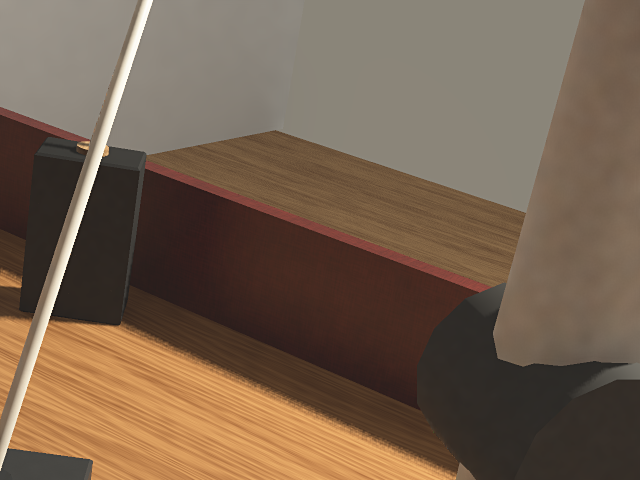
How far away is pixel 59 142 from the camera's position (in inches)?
38.84

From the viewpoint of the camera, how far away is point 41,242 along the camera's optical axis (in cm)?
97.5

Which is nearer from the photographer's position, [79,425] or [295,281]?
[79,425]

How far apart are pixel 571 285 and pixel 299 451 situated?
36.9 centimetres

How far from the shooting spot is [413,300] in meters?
0.935

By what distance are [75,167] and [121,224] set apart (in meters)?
0.059

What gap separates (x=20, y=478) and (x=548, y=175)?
1.221 ft

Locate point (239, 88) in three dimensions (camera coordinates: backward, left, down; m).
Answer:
(-5.106, 0.344, -0.648)

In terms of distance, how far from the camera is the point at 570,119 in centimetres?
53.0

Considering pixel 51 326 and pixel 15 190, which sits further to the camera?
pixel 15 190

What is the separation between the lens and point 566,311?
0.539 metres

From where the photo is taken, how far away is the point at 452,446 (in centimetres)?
59.3

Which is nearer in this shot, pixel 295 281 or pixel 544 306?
pixel 544 306

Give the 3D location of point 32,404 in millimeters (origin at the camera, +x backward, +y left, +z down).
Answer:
(-854, 206, 118)

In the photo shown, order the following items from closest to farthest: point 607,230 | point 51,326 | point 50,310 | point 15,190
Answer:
point 607,230 < point 50,310 < point 51,326 < point 15,190

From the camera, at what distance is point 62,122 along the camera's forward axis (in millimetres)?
4258

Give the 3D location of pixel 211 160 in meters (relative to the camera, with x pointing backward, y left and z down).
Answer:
(-4.809, 0.437, -0.320)

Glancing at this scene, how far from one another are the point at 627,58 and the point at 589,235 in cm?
7.9

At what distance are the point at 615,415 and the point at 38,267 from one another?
0.580 meters

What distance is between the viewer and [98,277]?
3.236 feet

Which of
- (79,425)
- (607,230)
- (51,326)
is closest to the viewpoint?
(607,230)

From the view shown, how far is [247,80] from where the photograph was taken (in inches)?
202.25

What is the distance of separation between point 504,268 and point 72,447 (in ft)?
11.369
